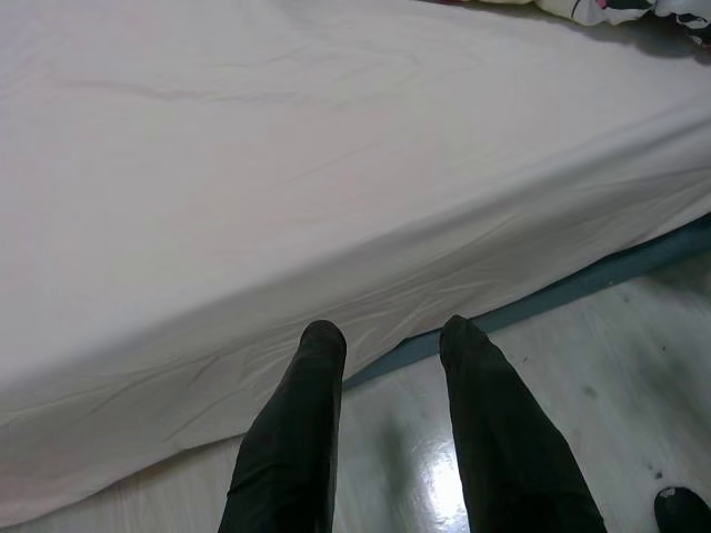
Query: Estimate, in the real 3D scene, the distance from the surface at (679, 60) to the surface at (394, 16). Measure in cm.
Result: 22.6 cm
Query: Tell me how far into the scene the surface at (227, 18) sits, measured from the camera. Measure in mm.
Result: 410 mm
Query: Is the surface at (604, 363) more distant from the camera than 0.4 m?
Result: Yes
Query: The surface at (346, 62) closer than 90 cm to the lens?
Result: Yes
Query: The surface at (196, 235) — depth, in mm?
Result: 325 mm
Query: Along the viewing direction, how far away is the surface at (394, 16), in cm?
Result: 38.9 cm
